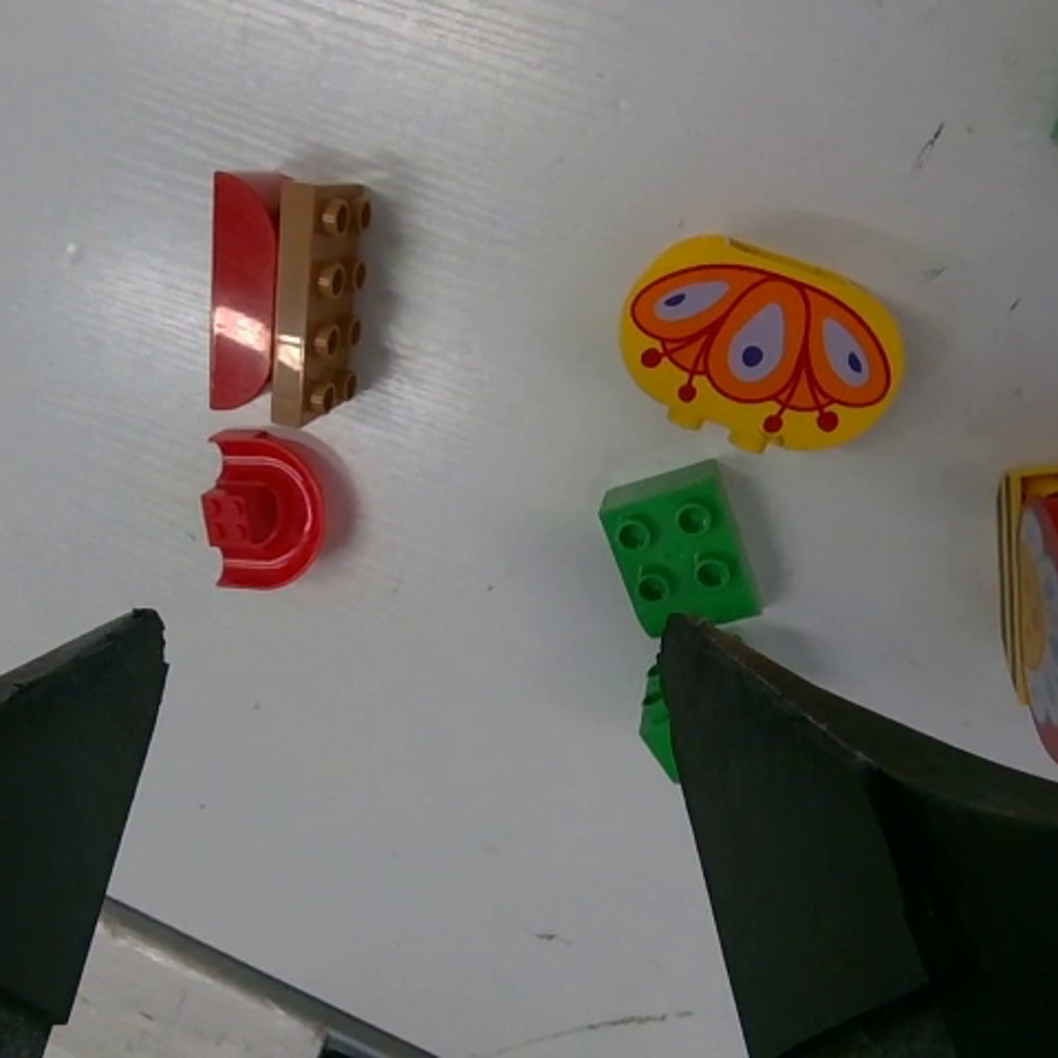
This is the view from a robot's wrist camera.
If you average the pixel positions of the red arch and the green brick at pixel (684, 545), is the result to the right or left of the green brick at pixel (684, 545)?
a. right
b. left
b.
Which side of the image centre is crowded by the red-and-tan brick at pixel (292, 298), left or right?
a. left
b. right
a.
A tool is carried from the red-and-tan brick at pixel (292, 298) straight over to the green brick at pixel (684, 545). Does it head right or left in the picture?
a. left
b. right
b.
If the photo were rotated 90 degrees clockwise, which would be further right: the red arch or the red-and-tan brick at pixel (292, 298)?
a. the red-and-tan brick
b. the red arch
a.
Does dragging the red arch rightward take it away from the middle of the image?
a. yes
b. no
b.
